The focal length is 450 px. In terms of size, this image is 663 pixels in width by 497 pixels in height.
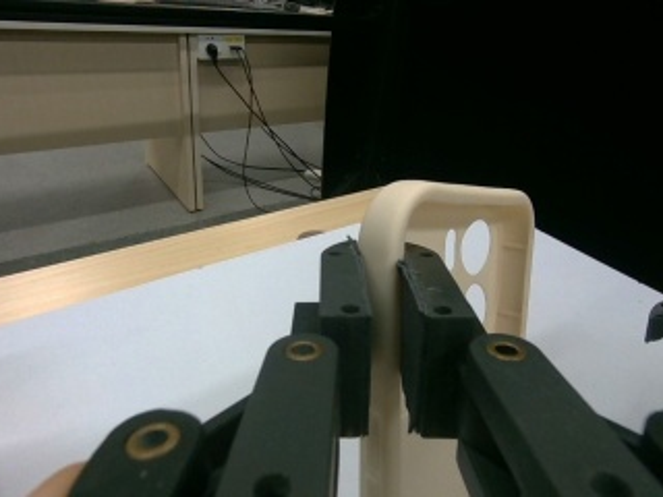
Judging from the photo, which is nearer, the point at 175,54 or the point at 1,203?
the point at 175,54

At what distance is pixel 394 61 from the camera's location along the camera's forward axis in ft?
4.530

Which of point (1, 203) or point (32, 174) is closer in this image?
point (1, 203)

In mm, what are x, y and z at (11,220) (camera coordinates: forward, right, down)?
(1669, -1189, -104)

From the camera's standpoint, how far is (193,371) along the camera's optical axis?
323mm

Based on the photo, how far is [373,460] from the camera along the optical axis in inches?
4.21

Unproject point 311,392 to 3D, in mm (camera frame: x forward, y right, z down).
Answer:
(61, -3, 20)

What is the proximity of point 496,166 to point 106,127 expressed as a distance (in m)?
1.274

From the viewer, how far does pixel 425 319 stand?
0.076 meters

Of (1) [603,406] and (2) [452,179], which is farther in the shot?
(2) [452,179]

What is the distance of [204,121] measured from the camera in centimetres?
169.6

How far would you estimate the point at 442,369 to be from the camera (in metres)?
0.077

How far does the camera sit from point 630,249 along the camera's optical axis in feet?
3.239

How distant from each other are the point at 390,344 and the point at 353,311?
21 millimetres

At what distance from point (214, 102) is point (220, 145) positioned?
1.186 ft

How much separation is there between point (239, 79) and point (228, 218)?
1.761ft

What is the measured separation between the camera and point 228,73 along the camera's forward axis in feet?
5.345
